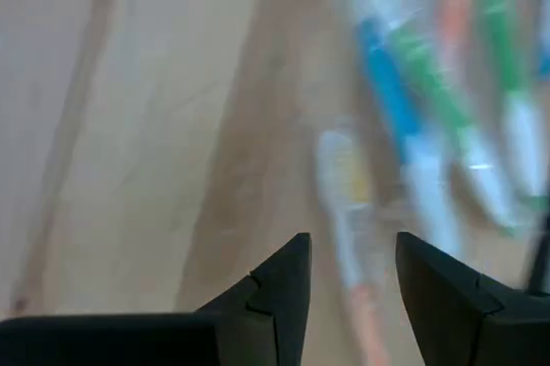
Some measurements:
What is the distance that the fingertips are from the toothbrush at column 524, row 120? 4.9 in
